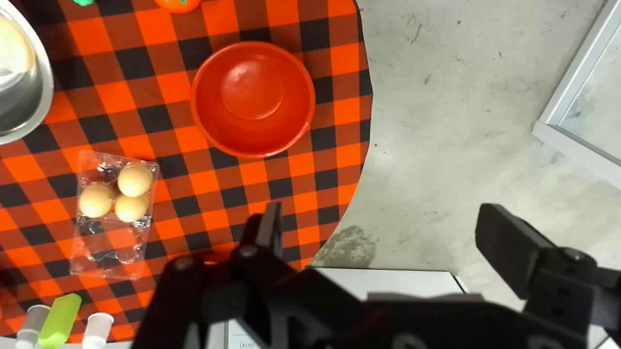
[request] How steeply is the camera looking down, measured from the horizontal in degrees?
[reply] Approximately 58 deg.
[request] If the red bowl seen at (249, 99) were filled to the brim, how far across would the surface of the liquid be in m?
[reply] Approximately 0.147 m.
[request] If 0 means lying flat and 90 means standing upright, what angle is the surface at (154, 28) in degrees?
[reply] Approximately 0 deg.
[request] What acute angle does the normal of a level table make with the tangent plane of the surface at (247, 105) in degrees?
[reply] Approximately 88 deg.
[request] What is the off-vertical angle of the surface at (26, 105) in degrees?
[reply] Approximately 35 deg.
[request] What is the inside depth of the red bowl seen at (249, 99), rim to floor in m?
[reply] Approximately 0.053 m.
